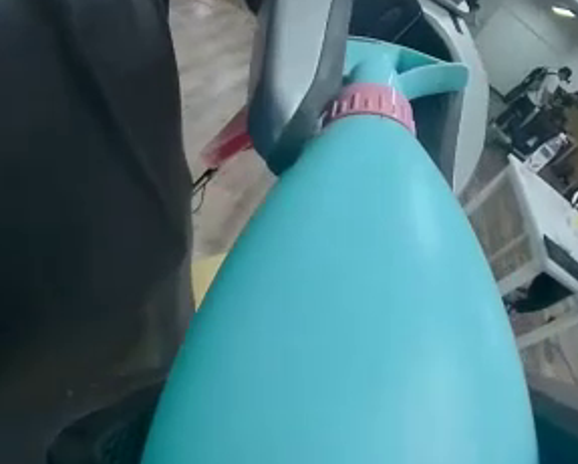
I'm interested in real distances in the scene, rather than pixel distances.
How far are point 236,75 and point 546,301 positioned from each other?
3.131 m

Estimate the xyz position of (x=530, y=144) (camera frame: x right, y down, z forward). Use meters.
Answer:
(3.652, -1.333, 3.639)

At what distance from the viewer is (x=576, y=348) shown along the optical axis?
2.003 meters

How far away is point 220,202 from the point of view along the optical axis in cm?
169.1

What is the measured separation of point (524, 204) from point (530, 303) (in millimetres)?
1059

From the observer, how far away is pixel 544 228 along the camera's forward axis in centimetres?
115.1

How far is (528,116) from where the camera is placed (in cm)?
380.3

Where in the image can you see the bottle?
[347, 446]

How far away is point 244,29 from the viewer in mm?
3173

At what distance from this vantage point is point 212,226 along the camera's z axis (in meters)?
1.584

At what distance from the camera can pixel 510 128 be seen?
4.174 m

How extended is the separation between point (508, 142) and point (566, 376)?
3893 millimetres

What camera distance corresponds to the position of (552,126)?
127.24 inches

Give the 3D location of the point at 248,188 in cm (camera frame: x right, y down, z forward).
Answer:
(-24.3, -25.7, 182.2)
